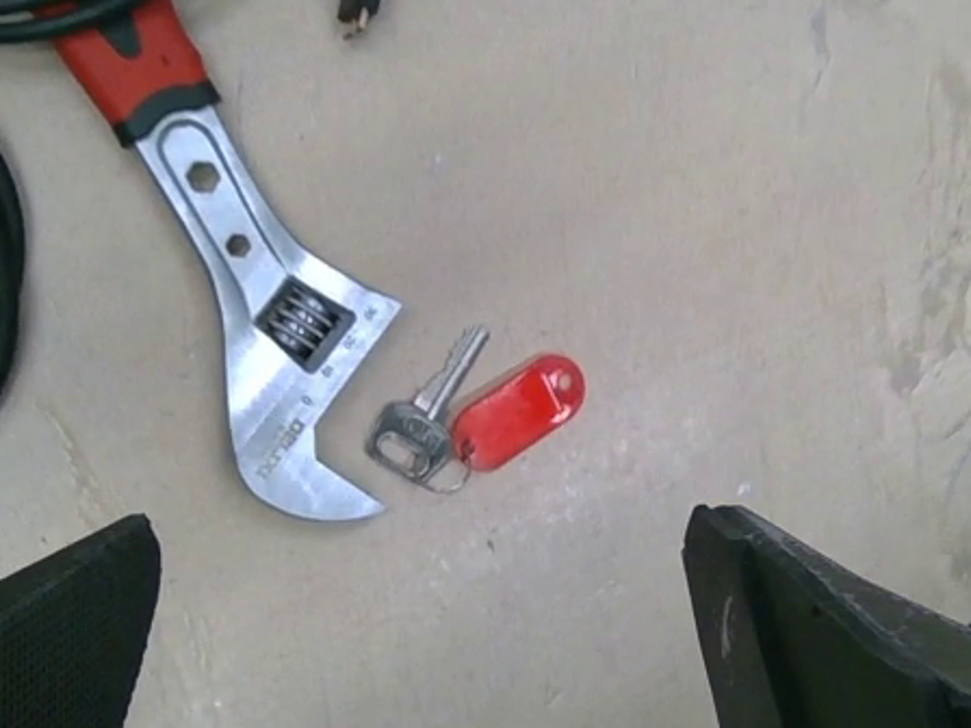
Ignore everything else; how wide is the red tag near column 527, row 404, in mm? My estimate is 22mm.
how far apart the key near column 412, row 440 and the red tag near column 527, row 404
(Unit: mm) Around 38mm.
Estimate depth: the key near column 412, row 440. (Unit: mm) Depth: 285mm.
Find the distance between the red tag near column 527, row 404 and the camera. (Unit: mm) Its depth is about 294mm.
